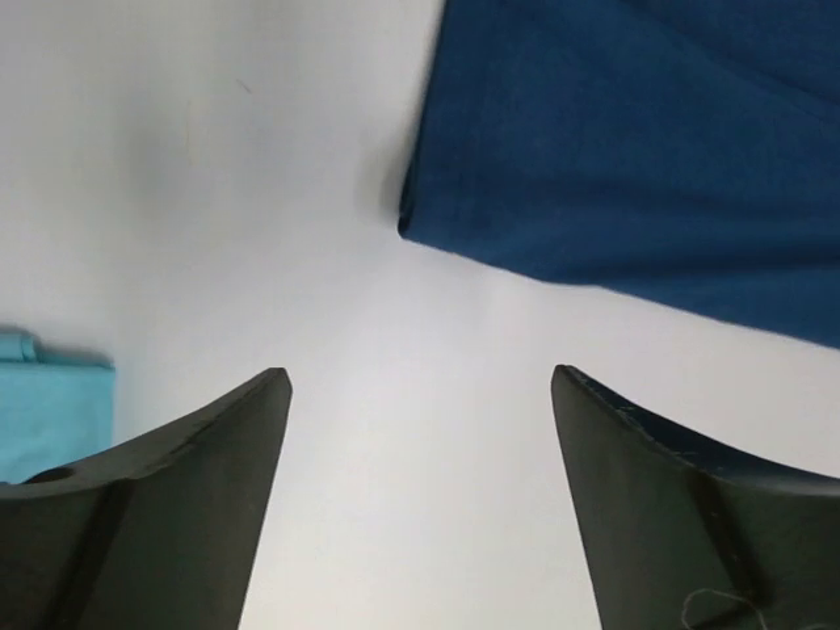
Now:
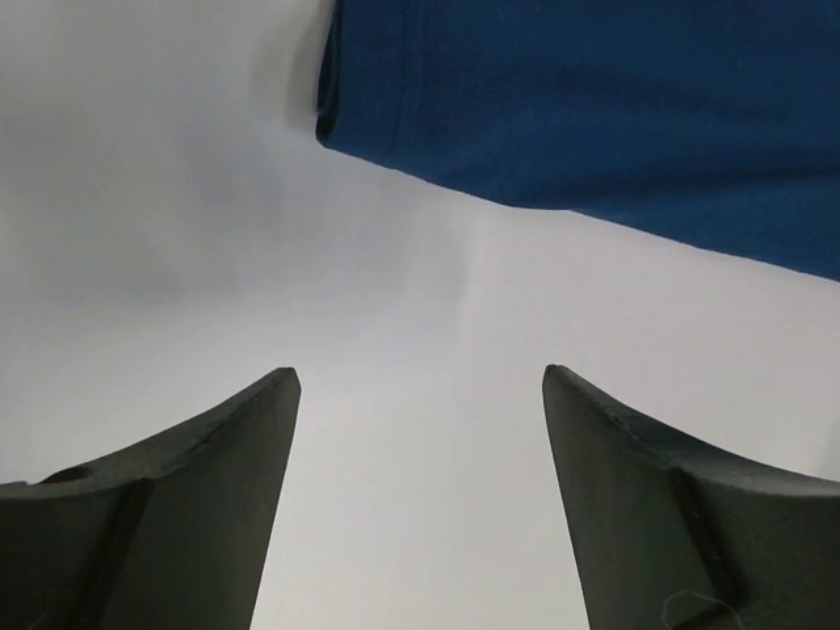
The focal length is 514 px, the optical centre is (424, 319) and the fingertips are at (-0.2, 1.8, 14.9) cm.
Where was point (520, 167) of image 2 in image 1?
[552, 252]
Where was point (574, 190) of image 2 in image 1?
[599, 270]
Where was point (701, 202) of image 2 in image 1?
[716, 282]
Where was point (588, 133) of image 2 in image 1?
[610, 226]
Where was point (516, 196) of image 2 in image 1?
[549, 274]
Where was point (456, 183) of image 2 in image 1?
[501, 263]
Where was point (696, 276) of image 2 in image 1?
[716, 345]
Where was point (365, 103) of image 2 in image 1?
[433, 207]
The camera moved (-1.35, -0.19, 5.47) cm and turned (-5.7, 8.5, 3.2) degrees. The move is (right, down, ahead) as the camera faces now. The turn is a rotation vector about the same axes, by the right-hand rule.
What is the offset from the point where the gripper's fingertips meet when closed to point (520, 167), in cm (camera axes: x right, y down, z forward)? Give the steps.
Same point in image 1: (552, 252)
Lens distortion: small
With the camera's turn undone = (552, 252) rotated by (5.7, -8.5, -3.2) degrees = (470, 196)
Shift in x = 470 - 520 = -50 px
Pixels from centre = 470 - 424 = 46 px
Depth = (focal length * move right - pixels from centre * move ahead) / shift = (514 * (-1.35) - 46 * 5.47) / (-50) = (-693.9 - 251.62) / (-50) = -945.52 / (-50) = 18.9 cm
Right of the camera = (x - centre x) * depth / focal length = (520 - 424) * 18.9 / 514 = 3.5 cm
Down from the camera = (y - centre y) * depth / focal length = (167 - 319) * 18.9 / 514 = -5.6 cm
Offset = (right, down, depth) - fingertips = (3.5, -5.6, 18.9) - (-0.2, 1.8, 14.9) = (3.7, -7.4, 4.0) cm
Would closing now pinch that exact spot? no
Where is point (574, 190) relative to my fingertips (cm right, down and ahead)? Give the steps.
Same point in image 1: (599, 270)
Lens distortion: small
With the camera's turn undone = (599, 270) rotated by (5.7, -8.5, -3.2) degrees = (515, 213)
Shift in x = 515 - 574 = -59 px
Pixels from centre = 515 - 424 = 91 px
Depth = (focal length * move right - pixels from centre * move ahead) / shift = (514 * (-1.35) - 91 * 5.47) / (-59) = (-693.9 - 497.77) / (-59) = -1191.67 / (-59) = 20.2 cm
Right of the camera = (x - centre x) * depth / focal length = (574 - 424) * 20.2 / 514 = 5.9 cm
Down from the camera = (y - centre y) * depth / focal length = (190 - 319) * 20.2 / 514 = -5.1 cm
Offset = (right, down, depth) - fingertips = (5.9, -5.1, 20.2) - (-0.2, 1.8, 14.9) = (6.1, -6.9, 5.3) cm
Would closing now pinch that exact spot? no
